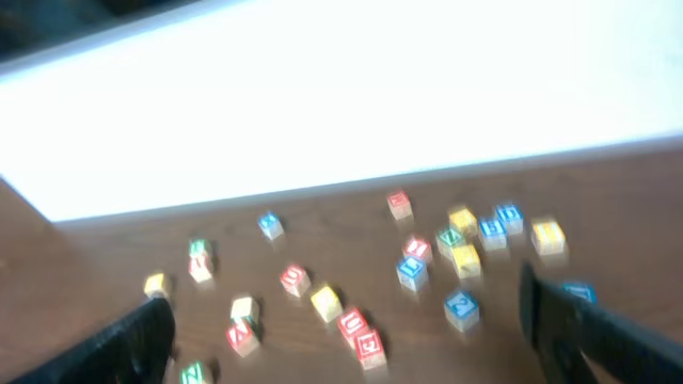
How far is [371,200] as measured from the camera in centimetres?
65.1

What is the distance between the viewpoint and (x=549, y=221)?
1.676ft

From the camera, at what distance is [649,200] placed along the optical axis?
496 millimetres

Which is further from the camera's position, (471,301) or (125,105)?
(125,105)

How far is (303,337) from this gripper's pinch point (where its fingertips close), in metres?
0.411

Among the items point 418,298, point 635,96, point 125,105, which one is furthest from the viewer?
point 125,105

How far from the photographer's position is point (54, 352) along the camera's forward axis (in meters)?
0.562

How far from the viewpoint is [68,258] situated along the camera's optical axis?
2.510ft

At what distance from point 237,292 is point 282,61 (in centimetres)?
38.7

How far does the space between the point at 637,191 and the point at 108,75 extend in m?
0.904

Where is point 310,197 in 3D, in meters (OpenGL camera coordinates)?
(-0.057, -0.015, -0.706)

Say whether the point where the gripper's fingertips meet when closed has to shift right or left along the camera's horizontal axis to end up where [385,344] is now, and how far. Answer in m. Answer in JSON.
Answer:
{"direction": "right", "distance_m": 0.060}

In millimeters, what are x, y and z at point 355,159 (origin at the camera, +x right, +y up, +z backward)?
(35, 60, -678)

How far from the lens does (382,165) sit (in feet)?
2.228

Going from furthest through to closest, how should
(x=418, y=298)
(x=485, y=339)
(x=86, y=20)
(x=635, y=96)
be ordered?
(x=86, y=20) → (x=635, y=96) → (x=418, y=298) → (x=485, y=339)

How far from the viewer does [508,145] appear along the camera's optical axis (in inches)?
24.29

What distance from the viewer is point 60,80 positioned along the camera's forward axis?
651mm

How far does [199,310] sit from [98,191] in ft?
1.594

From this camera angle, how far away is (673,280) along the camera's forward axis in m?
0.404

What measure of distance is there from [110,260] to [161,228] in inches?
4.54

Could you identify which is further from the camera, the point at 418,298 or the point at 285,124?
the point at 285,124

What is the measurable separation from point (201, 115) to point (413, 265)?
0.476m

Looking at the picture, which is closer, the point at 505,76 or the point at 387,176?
the point at 505,76

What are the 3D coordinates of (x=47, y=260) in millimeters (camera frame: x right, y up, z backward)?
(-662, -160, -781)

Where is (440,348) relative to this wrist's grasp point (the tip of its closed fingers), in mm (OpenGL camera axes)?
(122, -154, -317)

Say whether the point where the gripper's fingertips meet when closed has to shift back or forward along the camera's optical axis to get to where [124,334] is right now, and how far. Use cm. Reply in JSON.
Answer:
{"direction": "back", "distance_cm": 2.2}

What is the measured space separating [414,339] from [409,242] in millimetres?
136
